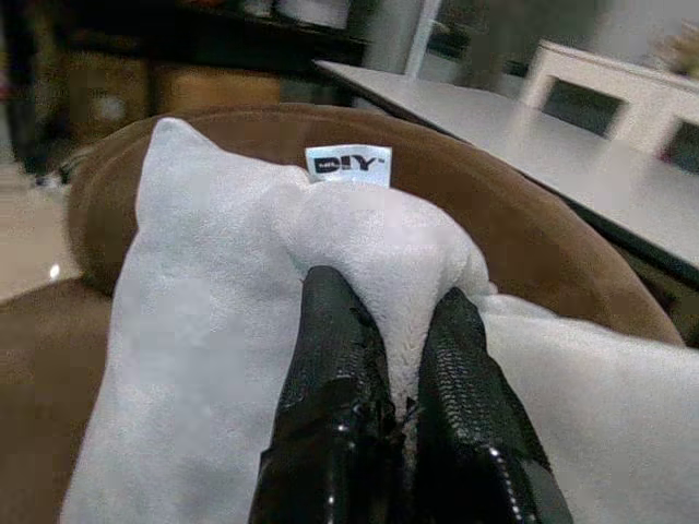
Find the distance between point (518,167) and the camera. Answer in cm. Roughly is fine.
Point (518,167) sits about 66 centimetres away.
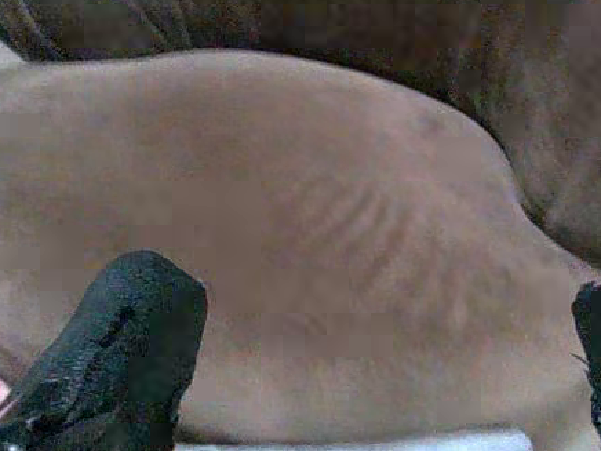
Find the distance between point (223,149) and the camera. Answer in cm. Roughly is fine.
Point (223,149) sits about 51 centimetres away.
